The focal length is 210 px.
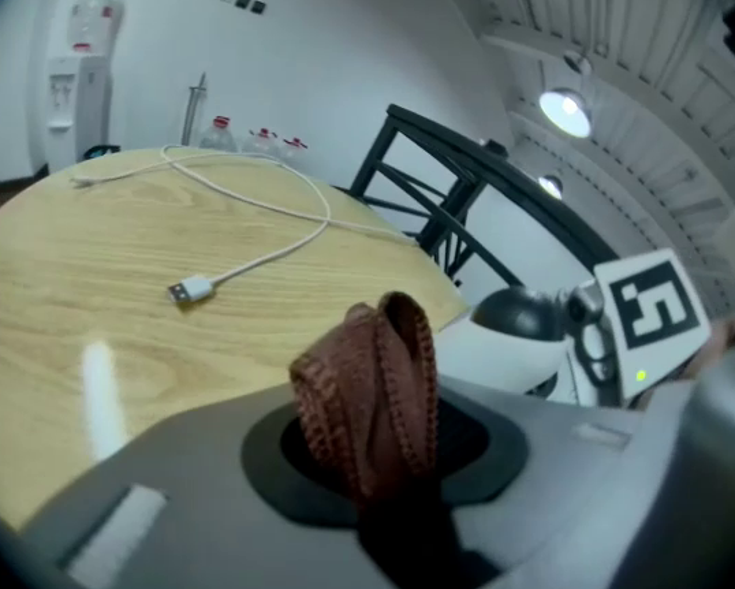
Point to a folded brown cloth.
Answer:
(369,388)

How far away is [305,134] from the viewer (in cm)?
139.0

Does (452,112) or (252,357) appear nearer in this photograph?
(252,357)

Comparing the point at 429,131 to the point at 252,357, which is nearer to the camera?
the point at 252,357

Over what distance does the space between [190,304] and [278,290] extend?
6.2 cm

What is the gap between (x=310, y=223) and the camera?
0.23m

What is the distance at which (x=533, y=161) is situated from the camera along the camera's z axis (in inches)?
116.18

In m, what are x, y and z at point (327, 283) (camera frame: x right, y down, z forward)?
(-0.036, -0.010, 0.184)

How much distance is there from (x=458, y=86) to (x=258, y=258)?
296.7 cm

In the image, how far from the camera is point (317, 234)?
0.737 ft

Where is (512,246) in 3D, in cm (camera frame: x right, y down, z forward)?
(287.2, -89.0, 346.8)

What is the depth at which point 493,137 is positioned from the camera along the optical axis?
258.6cm

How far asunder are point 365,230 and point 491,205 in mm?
4457

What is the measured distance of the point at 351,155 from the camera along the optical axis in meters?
1.78

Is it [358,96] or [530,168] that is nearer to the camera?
[358,96]

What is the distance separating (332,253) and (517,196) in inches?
19.16

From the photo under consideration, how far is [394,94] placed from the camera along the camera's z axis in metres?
1.42

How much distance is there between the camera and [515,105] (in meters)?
2.07
